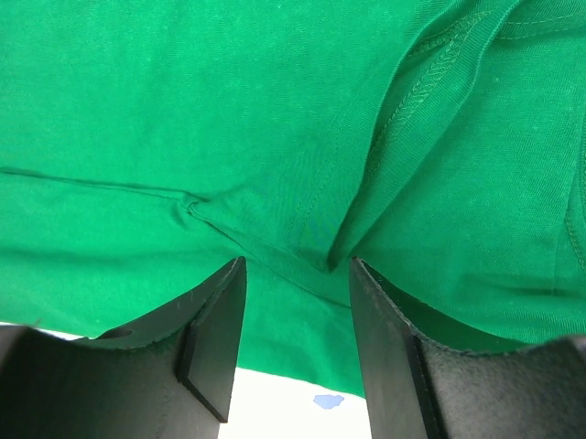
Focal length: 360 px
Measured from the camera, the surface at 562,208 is 15.0 cm away.
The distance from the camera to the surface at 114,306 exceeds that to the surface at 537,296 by 7.6 cm.
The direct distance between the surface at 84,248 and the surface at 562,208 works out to 26.5 cm.
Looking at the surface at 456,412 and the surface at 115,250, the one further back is the surface at 115,250.
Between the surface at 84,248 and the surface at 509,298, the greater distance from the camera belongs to the surface at 84,248.
